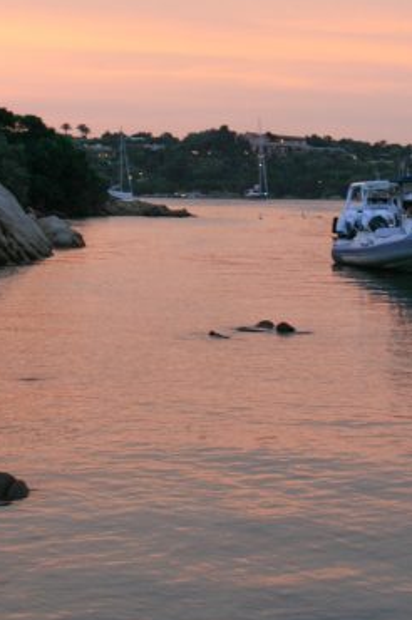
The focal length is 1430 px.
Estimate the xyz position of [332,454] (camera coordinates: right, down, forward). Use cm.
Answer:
(152, 173, 1743)

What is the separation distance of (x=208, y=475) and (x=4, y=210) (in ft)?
160

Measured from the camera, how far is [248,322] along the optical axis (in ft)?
117

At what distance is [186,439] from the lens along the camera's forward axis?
722 inches

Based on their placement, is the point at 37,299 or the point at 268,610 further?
the point at 37,299

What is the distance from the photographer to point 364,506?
47.5 ft

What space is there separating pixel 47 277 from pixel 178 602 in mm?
40036

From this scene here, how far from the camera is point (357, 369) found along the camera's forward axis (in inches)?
1038

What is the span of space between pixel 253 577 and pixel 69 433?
729cm

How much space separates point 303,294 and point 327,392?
2226 cm

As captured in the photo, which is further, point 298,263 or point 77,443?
point 298,263

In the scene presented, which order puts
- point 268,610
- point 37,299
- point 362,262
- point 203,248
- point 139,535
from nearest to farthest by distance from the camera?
point 268,610
point 139,535
point 37,299
point 362,262
point 203,248

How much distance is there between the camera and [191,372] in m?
25.4

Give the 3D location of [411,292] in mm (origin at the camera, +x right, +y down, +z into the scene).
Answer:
(6495, -551, 45365)

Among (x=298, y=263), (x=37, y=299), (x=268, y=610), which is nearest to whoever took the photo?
(x=268, y=610)

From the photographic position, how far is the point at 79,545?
12.8 m

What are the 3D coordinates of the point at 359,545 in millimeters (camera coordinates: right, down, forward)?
(1361, 2076, 12909)

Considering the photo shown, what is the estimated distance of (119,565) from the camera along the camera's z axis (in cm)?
1216

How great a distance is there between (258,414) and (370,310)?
743 inches

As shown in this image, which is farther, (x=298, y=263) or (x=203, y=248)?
(x=203, y=248)

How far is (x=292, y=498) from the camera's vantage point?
14.9m

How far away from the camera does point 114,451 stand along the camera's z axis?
17.5 m

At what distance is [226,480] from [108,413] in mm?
5066
